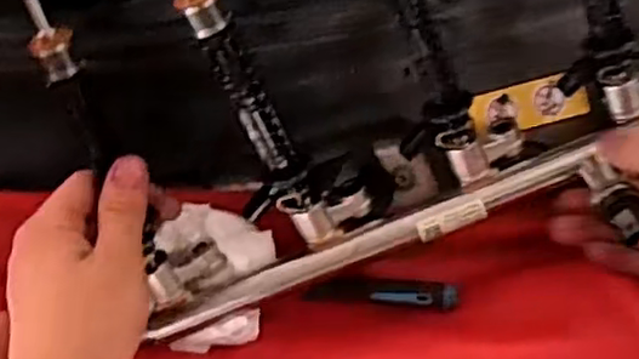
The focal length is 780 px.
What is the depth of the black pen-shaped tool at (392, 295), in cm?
43.5
